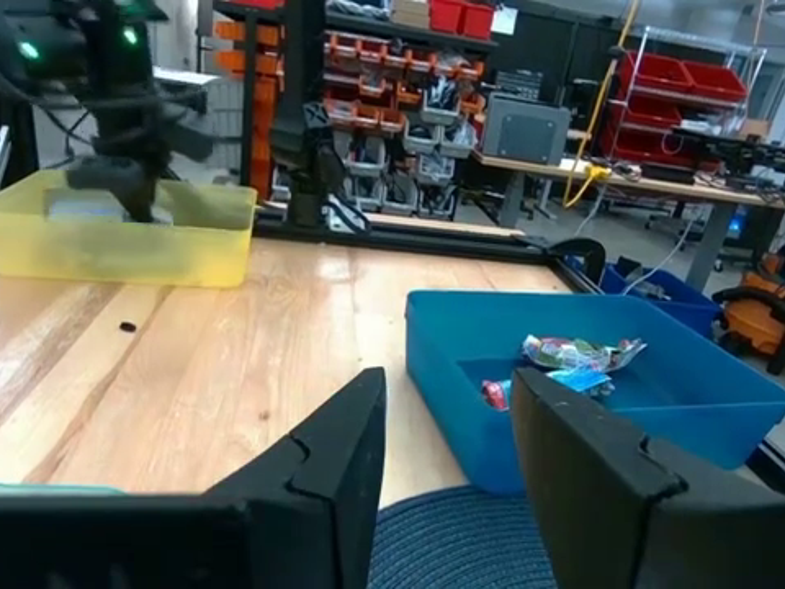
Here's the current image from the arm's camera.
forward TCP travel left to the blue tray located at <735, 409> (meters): 0.215
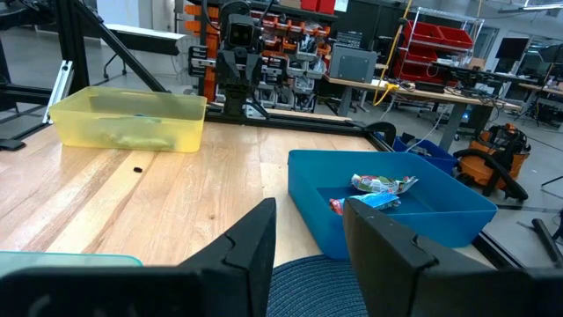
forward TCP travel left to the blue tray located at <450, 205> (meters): 0.299
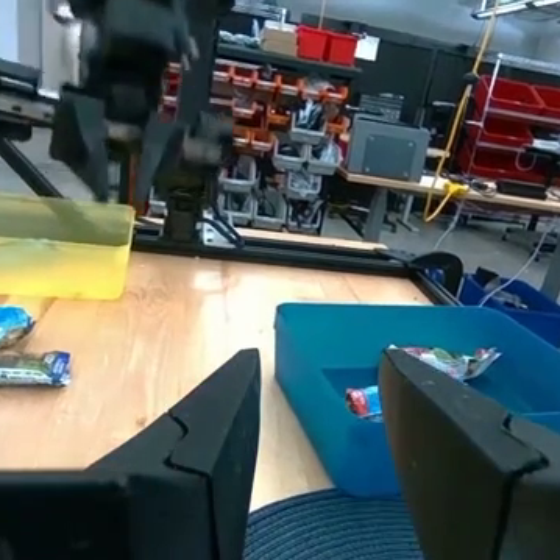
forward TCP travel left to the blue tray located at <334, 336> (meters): 0.356
